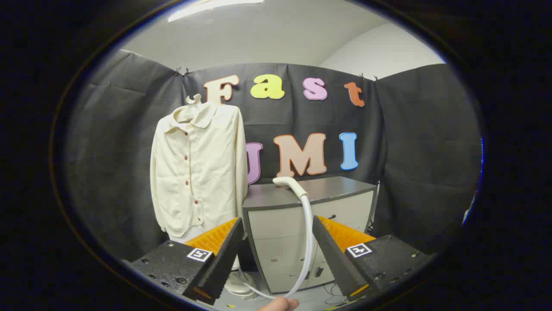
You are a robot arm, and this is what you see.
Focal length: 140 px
| depth reading for the grey cabinet at <302, 216> | 421 mm |
| the point at <261, 206> depth (from camera) | 404 mm |
| the point at <277, 99> camera depth | 849 mm |
| the point at <235, 177> distance to camera | 458 mm |
| the point at <321, 147> z distance from camera | 892 mm |
| the point at <326, 204> z distance from camera | 429 mm |
